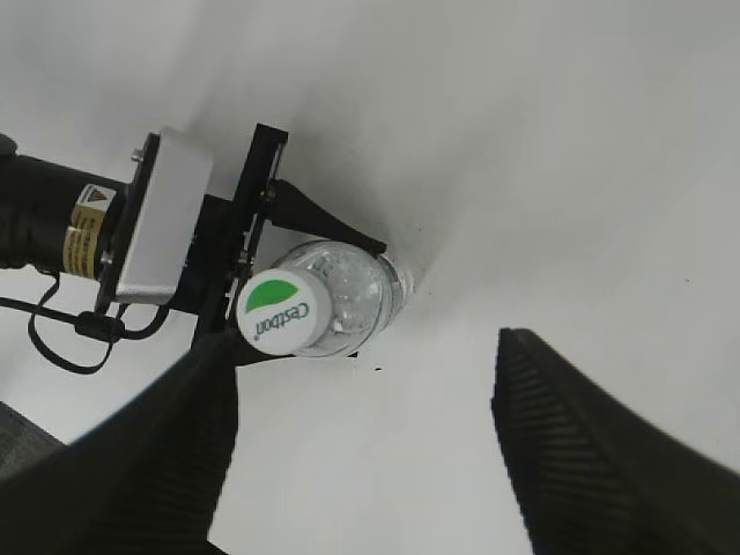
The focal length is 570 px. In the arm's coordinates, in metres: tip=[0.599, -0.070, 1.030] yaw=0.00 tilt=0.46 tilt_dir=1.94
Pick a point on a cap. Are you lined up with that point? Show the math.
Cap: at (285, 311)
Spot straight below the gripper: (428, 296)
Offset right in the image ~ -0.042 m
Offset up in the image ~ 0.006 m, after correcting for the viewing angle (in raw pixels, the point is below the landing spot)
Image right, in the arm's axes = (cos(yaw), sin(yaw)) = (cos(0.00), sin(0.00)) = (1.000, 0.000)
Image up, in the arm's axes = (-sin(yaw), cos(yaw)) = (0.000, 1.000)
Move = offset right * image right + offset up * image up = -0.042 * (1.000, 0.000) + 0.006 * (0.000, 1.000) = (-0.042, 0.006) m
Goal = tip + move = (0.599, -0.070) + (-0.042, 0.006) = (0.557, -0.064) m
Distance to move = sqrt((-0.042)**2 + 0.006**2) = 0.042 m
Lined up (within 0.02 m)? 0.042 >= 0.02, so no
